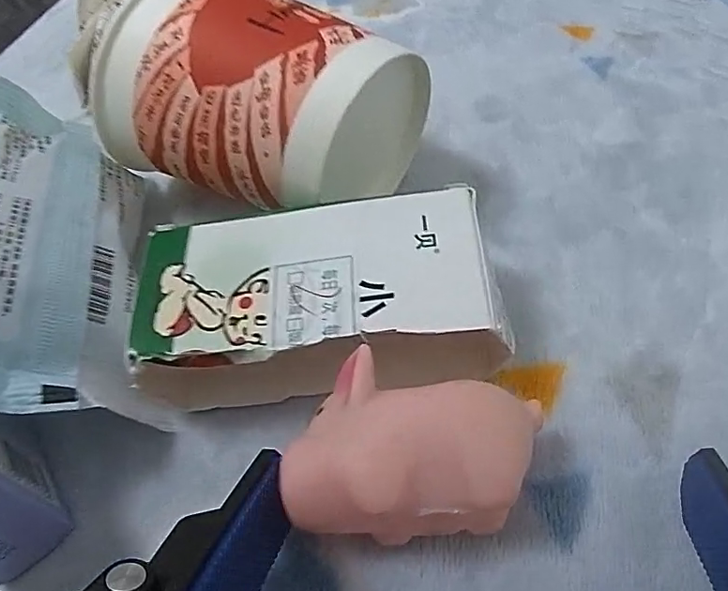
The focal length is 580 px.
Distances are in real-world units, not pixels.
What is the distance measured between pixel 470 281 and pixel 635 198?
0.079 m

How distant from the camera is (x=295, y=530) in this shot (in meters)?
0.118

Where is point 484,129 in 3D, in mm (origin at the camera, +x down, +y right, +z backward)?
(-56, 39, -186)

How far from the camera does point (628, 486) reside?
111 mm

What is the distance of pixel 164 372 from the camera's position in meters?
0.122

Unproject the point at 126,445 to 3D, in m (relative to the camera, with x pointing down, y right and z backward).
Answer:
(0.037, -0.063, -0.137)

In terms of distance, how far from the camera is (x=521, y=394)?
12.9 cm

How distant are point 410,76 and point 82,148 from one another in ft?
0.325

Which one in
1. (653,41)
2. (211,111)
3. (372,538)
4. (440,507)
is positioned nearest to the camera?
(440,507)

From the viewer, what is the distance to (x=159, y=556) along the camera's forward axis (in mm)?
82

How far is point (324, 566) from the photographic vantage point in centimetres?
11.3

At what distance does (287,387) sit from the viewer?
0.426 feet

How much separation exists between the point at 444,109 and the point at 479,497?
0.474ft

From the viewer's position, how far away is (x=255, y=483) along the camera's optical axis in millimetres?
102

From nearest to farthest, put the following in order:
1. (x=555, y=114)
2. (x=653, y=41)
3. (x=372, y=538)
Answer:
(x=372, y=538) → (x=555, y=114) → (x=653, y=41)

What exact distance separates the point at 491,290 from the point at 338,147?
0.049 m

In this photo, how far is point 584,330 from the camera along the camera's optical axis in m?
0.136

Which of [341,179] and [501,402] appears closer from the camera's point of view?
[501,402]

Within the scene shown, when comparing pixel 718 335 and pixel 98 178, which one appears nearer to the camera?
pixel 718 335

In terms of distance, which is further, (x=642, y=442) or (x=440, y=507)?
(x=642, y=442)

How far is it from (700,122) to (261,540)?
0.641ft

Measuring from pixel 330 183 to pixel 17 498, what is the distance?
10.4cm

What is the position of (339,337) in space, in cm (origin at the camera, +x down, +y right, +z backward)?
(0.8, -0.5, -11.6)
